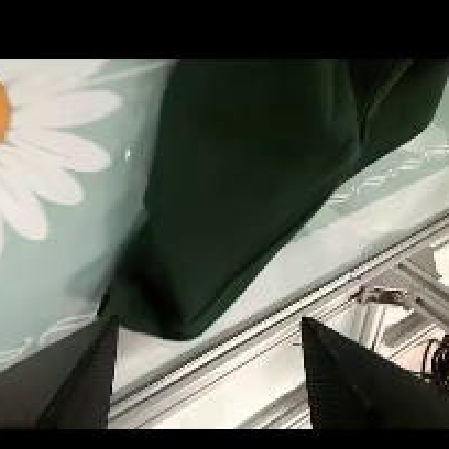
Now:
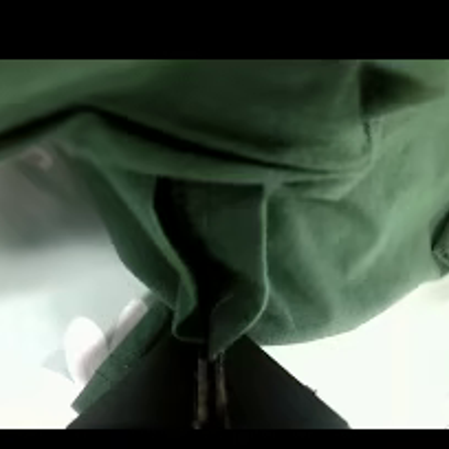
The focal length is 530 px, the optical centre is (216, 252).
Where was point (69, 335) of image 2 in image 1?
out of view
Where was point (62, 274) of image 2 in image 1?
out of view
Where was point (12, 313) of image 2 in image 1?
out of view
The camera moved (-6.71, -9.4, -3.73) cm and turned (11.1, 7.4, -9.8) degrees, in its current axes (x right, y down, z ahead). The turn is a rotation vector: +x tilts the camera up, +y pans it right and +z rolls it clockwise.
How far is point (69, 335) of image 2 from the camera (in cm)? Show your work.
In image 1: out of view, so can't triangulate
Depth by eye ~ 16.8 cm
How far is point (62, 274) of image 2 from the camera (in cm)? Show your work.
In image 1: out of view, so can't triangulate
Depth by eye ~ 15.5 cm
